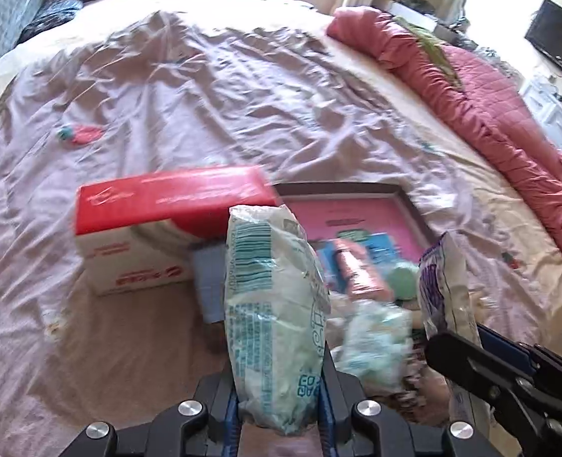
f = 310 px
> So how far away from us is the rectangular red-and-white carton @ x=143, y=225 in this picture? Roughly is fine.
22 cm.
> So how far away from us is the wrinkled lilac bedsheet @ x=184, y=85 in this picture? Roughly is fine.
49 cm.
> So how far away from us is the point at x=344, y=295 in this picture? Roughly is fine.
28 cm.
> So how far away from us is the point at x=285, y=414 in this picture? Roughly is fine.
7 cm.
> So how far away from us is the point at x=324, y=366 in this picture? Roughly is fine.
10 cm.
